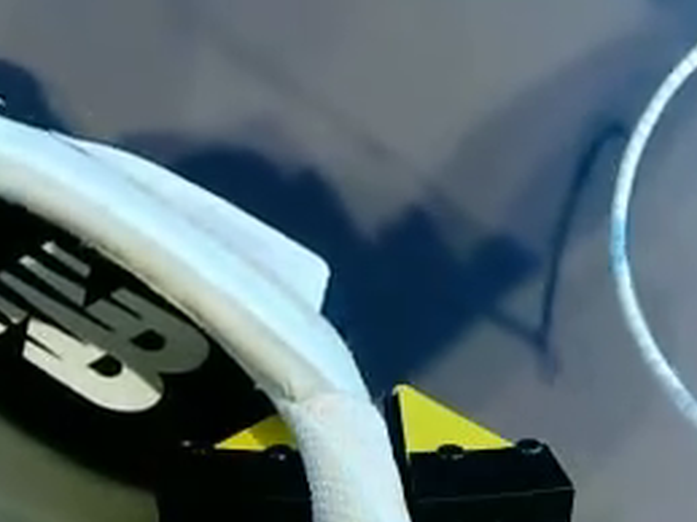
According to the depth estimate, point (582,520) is 15.6 inches from the camera.
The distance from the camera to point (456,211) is 13.7 inches.
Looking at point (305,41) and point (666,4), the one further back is point (666,4).
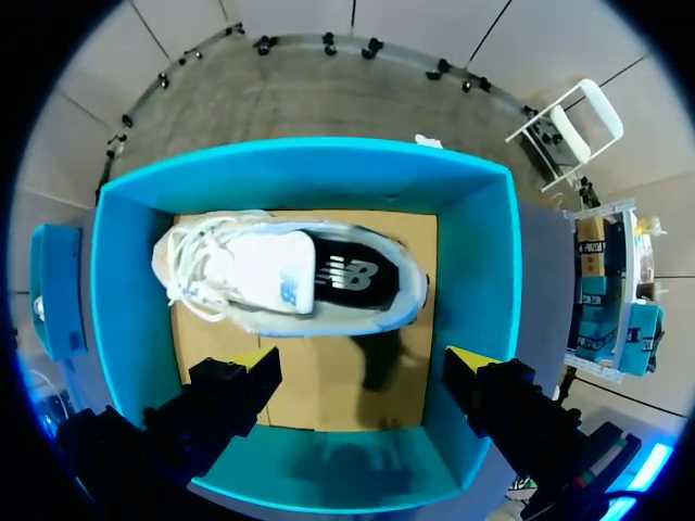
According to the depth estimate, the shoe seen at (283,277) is 6.1 inches from the camera.
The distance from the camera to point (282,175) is 6.2 inches.
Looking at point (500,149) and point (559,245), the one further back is point (500,149).
